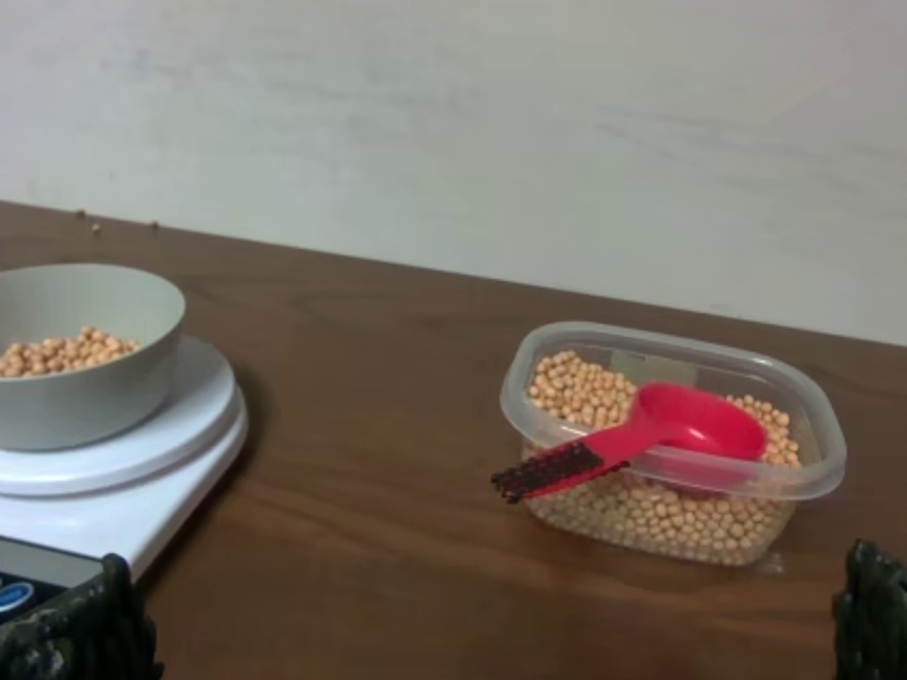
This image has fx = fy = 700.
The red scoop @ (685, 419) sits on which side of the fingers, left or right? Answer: Right
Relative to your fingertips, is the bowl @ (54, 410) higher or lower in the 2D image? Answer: Higher
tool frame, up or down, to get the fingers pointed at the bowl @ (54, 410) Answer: Down
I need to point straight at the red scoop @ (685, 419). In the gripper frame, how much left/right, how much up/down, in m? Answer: Right by 0.099 m, down by 0.086 m
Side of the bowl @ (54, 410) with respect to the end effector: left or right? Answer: Left
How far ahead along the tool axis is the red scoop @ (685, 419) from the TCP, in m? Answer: Approximately 0.231 m
